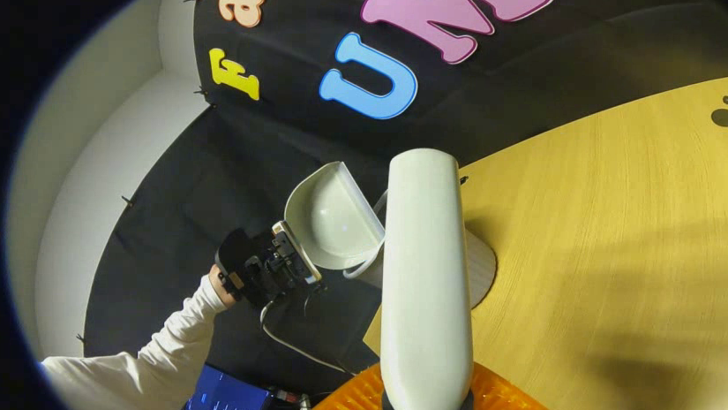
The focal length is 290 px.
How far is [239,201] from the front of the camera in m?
1.207

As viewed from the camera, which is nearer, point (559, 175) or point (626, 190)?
point (626, 190)

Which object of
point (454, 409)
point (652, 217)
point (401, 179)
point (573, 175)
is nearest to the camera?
point (454, 409)

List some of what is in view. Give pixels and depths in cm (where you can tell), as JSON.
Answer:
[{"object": "dustpan", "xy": [331, 216]}, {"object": "white sleeve", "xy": [146, 353]}, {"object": "yellow wooden table", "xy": [649, 274], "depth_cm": 21.3}]

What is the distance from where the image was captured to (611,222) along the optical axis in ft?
1.035

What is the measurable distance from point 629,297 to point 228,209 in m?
1.364

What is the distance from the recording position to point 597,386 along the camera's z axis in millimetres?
185

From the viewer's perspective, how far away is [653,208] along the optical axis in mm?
251

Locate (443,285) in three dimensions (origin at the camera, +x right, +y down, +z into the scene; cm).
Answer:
(2.9, 3.3, 9.8)

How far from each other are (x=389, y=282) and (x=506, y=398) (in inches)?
2.72

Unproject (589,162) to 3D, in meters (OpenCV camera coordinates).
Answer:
(0.414, -0.121, 0.429)

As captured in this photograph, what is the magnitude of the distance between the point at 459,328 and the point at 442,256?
0.102 ft

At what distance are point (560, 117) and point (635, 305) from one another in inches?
21.49

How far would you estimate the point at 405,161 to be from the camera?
136 millimetres

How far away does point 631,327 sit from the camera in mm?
197

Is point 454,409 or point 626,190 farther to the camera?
point 626,190

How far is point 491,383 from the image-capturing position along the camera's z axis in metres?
0.086

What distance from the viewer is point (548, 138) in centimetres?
60.5
